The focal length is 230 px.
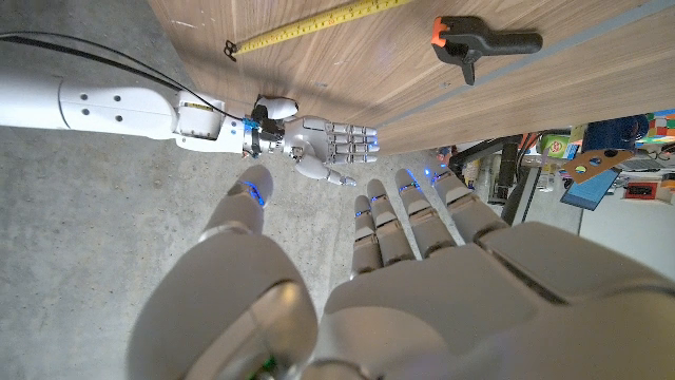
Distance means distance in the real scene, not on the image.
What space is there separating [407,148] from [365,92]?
43.9 cm

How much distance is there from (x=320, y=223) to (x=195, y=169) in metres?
0.498

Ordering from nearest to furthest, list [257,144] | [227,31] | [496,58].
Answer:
[496,58] → [227,31] → [257,144]

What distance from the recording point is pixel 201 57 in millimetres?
446

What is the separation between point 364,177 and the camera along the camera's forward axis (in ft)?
3.478

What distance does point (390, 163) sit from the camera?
1.109 metres

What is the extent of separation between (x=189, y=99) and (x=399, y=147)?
2.229 feet

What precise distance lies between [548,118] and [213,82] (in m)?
0.726

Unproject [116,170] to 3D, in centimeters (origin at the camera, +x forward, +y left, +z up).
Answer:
(76.3, 72.5, 9.4)

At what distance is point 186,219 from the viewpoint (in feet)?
2.773

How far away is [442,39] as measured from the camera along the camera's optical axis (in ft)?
0.851

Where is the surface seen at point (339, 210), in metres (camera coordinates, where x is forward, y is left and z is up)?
(1.010, -0.002, -0.035)

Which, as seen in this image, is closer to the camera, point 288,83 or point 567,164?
point 288,83

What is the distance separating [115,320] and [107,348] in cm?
9.2

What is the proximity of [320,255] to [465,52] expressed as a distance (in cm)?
84.0

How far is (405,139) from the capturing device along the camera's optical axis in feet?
2.484

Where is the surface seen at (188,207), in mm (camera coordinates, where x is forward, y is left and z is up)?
(845, 544, -19)

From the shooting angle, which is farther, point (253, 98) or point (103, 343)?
point (103, 343)

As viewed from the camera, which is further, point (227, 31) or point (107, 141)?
point (107, 141)

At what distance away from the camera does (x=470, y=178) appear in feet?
3.977

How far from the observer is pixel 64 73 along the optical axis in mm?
694

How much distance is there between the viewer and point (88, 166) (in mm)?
737

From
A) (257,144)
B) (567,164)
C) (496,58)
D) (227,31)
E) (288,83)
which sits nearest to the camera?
(496,58)
